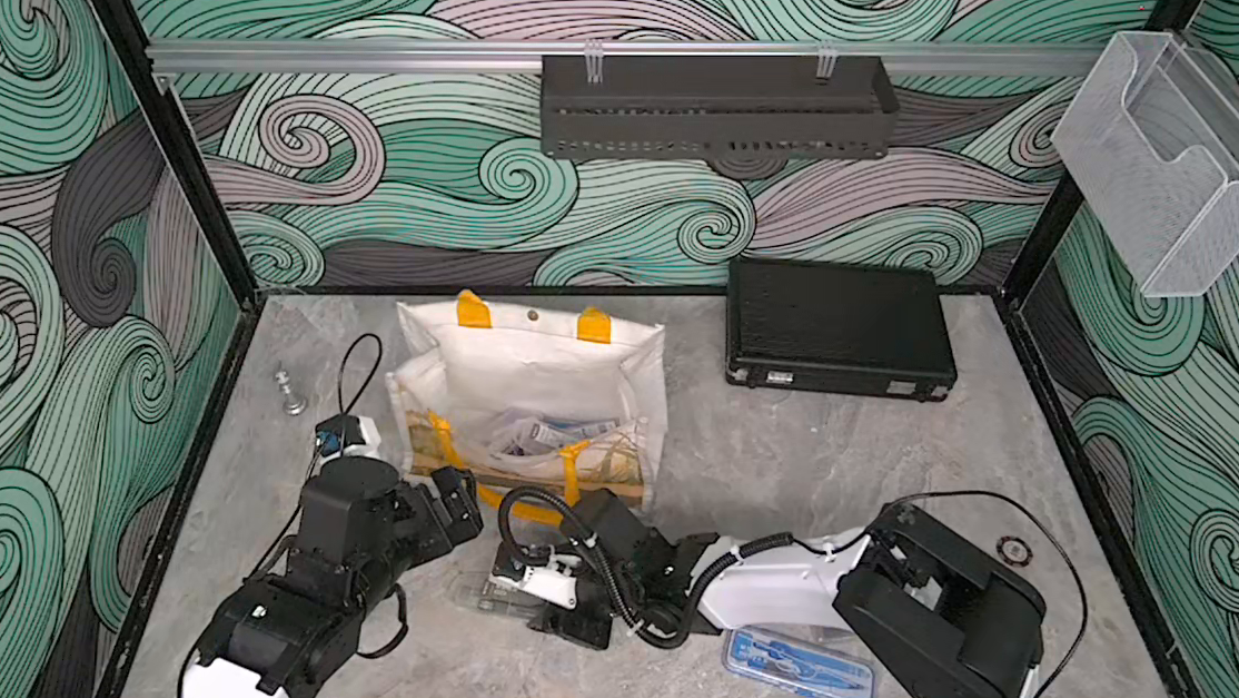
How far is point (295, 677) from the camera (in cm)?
51.5
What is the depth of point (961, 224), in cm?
120.3
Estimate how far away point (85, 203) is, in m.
0.90
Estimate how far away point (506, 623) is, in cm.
90.8
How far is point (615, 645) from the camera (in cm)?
89.0
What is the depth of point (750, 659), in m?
0.86
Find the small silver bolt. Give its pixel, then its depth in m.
(294, 408), 1.085 m
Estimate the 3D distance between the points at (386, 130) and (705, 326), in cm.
52.7
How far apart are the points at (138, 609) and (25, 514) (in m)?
0.22
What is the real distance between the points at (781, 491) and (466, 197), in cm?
59.8
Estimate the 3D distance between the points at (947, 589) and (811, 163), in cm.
71.3
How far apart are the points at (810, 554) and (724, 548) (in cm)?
10.7
